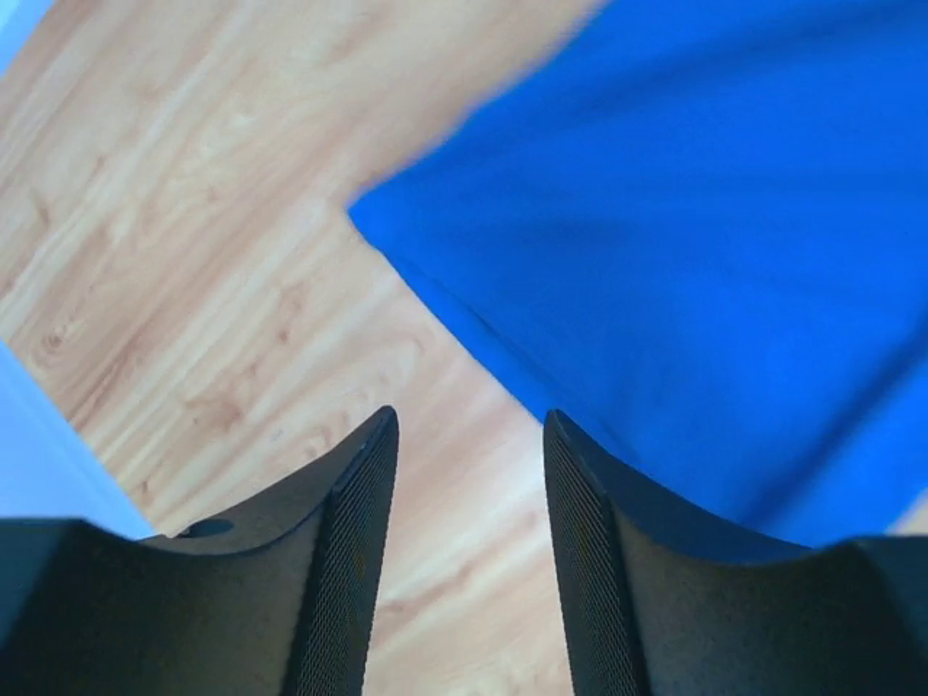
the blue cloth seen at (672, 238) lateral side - right
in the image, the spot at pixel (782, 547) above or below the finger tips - below
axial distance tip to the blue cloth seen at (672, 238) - 160 millimeters
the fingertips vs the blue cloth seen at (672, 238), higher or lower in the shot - lower
